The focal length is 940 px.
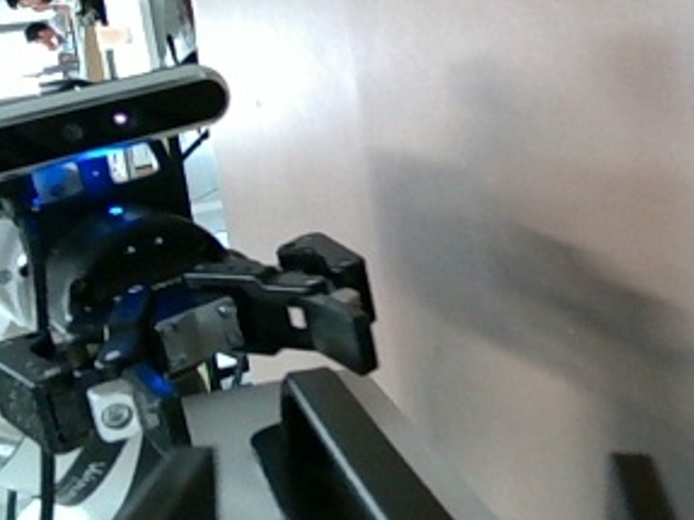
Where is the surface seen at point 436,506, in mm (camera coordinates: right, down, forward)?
(21, 55, 216)

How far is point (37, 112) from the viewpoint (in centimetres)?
38.5

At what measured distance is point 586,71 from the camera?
342 millimetres

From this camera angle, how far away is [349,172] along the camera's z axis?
700 millimetres

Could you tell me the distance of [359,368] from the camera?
1.109 feet

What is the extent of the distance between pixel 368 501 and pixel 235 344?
16.2cm

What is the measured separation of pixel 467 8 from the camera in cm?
43.7

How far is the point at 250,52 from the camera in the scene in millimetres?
980

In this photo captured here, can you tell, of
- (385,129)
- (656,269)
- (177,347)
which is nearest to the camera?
(656,269)

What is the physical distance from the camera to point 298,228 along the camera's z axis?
0.919m

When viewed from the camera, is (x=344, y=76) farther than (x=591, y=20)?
Yes

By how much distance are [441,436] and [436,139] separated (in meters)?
0.205

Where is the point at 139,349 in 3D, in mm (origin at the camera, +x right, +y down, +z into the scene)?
(-76, 32, 369)

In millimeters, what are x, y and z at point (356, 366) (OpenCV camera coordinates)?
(4, 37, 338)

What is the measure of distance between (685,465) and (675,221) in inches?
3.57

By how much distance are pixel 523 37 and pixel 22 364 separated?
0.241 m

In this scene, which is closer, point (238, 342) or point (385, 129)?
point (238, 342)

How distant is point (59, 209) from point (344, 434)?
0.196 metres

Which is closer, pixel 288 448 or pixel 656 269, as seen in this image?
pixel 288 448

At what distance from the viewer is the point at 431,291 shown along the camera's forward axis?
1.875 feet

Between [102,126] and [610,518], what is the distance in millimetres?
267

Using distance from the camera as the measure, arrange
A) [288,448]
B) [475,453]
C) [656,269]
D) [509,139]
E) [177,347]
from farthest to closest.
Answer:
[475,453], [509,139], [177,347], [656,269], [288,448]

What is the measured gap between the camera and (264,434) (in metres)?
0.307
